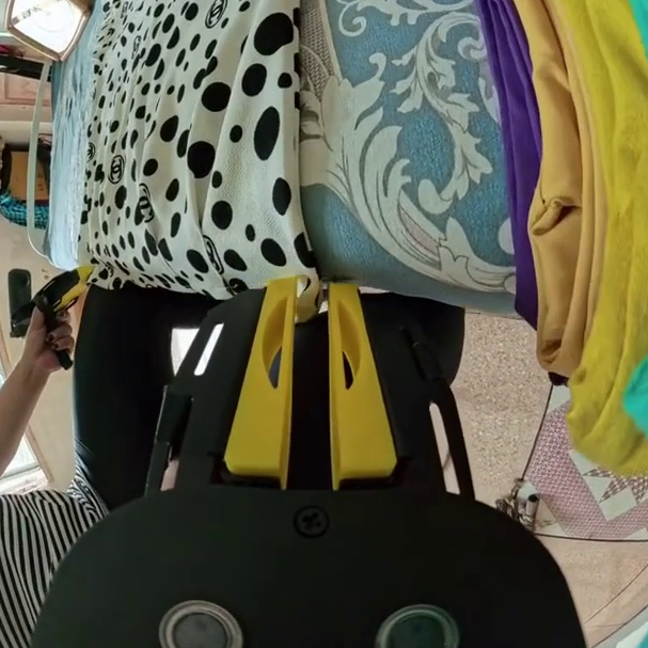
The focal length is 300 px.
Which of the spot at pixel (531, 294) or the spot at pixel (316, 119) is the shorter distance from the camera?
spot at pixel (531, 294)
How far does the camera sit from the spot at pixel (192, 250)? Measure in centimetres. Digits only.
20.0
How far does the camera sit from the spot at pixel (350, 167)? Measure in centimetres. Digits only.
12.1
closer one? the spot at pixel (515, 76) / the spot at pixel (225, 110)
spot at pixel (515, 76)
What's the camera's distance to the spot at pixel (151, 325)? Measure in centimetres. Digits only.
38.5
